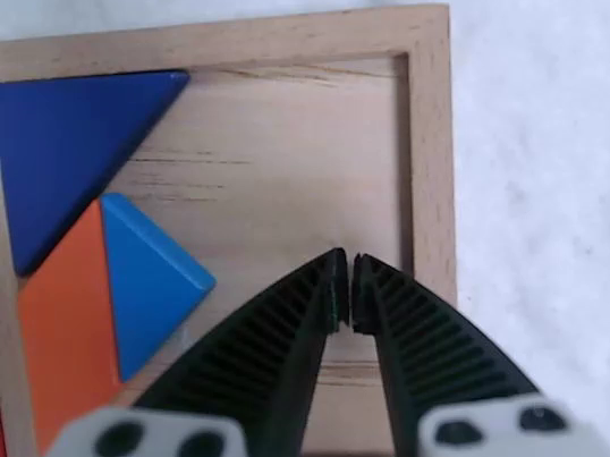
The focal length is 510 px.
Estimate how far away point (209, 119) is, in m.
0.135
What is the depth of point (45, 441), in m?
0.140
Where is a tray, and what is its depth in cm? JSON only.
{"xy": [431, 147], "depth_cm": 12.7}
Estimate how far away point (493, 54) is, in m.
0.126
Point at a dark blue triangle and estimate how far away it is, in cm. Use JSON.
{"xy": [79, 147], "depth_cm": 13.1}
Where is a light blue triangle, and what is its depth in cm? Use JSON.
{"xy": [149, 284], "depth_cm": 13.3}
